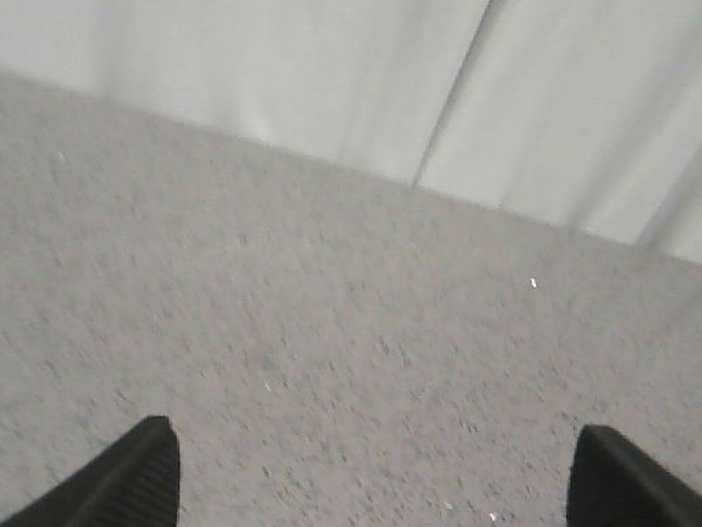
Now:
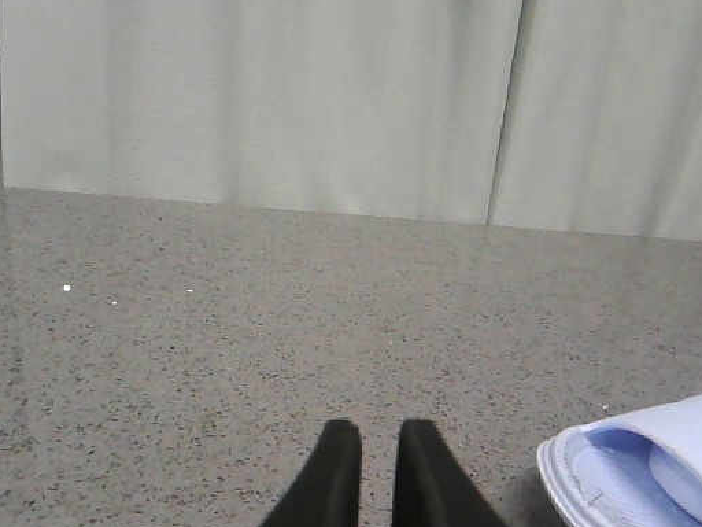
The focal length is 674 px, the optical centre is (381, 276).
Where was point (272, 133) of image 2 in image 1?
[176, 17]
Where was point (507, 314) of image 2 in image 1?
[412, 347]
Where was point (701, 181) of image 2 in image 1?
[647, 186]
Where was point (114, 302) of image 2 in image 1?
out of view
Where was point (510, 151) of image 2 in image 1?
[462, 110]
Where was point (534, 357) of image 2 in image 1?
[429, 425]
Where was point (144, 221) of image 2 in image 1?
out of view
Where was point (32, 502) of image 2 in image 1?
out of view
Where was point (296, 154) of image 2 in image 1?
[204, 52]
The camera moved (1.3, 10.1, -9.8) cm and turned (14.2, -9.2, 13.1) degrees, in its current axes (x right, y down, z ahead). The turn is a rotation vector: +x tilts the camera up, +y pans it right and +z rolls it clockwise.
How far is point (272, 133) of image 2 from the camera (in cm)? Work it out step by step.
Match in image 1: (176, 17)
Lens distortion: small
With the camera's turn undone = (176, 17) rotated by (-14.2, 9.2, -13.1) degrees = (267, 236)
Parallax in y = 236 − 133 = 103 px
Pixels from centre = 236 − 276 = -40 px
Depth = (focal length × move down − pixels from centre × move ahead) / parallax = (674 × 10.1 − (-40) × (-9.8)) / 103 = (6807.4 − 392) / 103 = 6415.4 / 103 = 62.3 cm
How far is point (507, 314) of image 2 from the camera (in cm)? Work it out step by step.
Match in image 1: (412, 347)
Lens distortion: small
With the camera's turn undone = (412, 347) rotated by (-14.2, 9.2, -13.1) degrees = (564, 504)
Parallax in y = 504 − 314 = 190 px
Pixels from centre = 504 − 276 = 228 px
Depth = (focal length × move down − pixels from centre × move ahead) / parallax = (674 × 10.1 − 228 × (-9.8)) / 190 = (6807.4 − (-2234.4)) / 190 = 9041.8 / 190 = 47.6 cm
